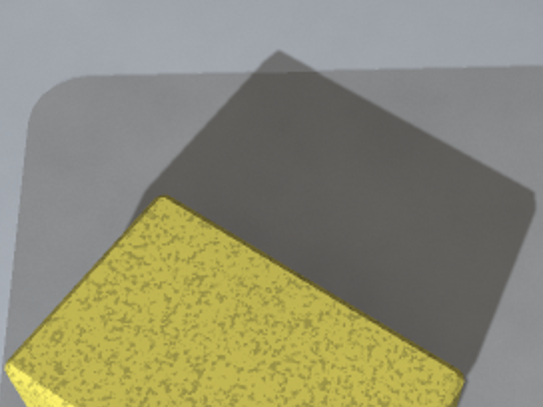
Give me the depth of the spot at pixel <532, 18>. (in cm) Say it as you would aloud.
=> thirty-four centimetres
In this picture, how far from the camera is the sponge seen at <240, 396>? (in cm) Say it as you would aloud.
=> twenty-five centimetres
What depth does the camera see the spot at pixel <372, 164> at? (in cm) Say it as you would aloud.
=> thirty-two centimetres
